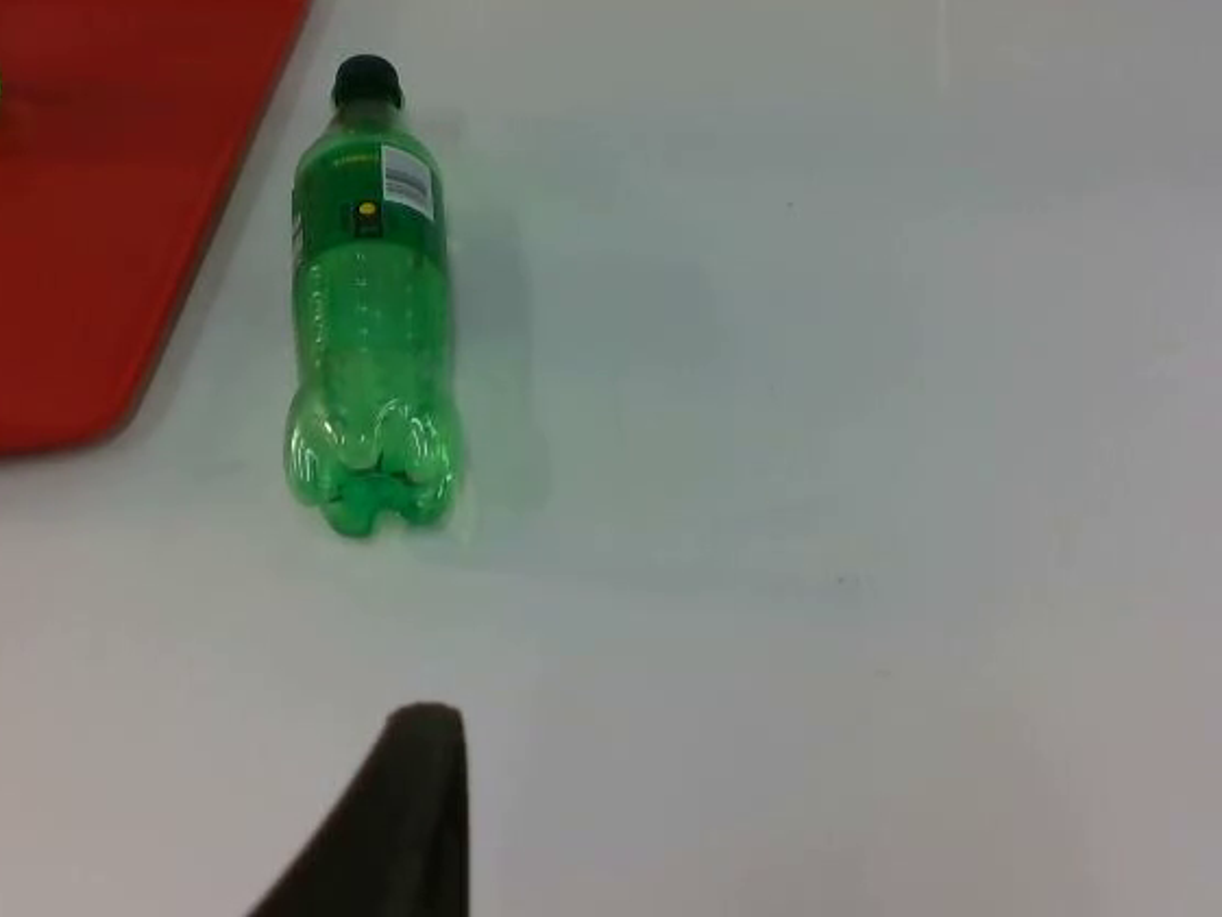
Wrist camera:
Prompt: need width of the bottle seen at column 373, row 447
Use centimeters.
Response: 5.8

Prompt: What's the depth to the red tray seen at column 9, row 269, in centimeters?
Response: 57.3

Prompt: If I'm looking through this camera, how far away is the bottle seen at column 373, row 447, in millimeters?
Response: 464

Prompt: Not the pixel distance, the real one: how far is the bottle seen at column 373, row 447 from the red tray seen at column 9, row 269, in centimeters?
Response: 21.4

